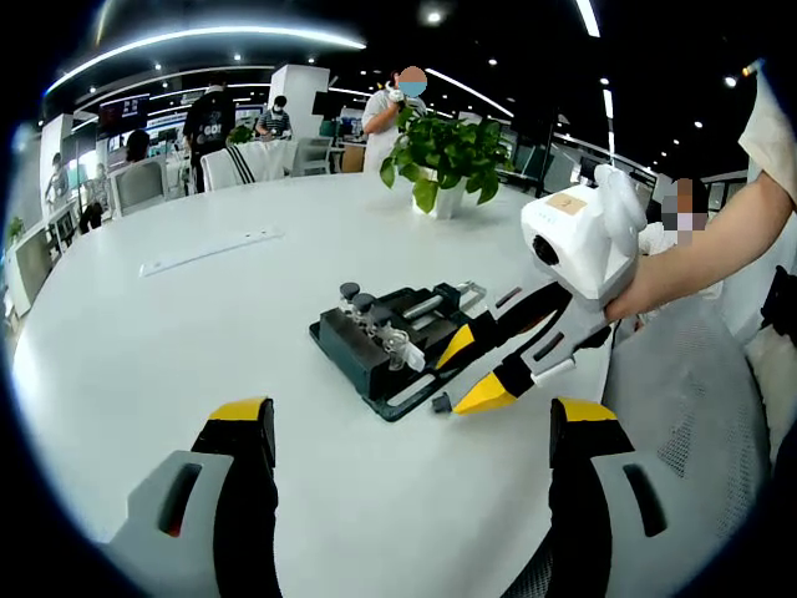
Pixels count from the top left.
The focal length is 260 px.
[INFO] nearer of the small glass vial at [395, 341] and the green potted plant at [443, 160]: the small glass vial
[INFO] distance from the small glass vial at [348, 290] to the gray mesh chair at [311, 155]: 305 cm
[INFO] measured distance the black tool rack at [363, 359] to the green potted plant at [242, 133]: 309 cm
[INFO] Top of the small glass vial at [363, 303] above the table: 6 cm
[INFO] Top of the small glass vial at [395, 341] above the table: 6 cm
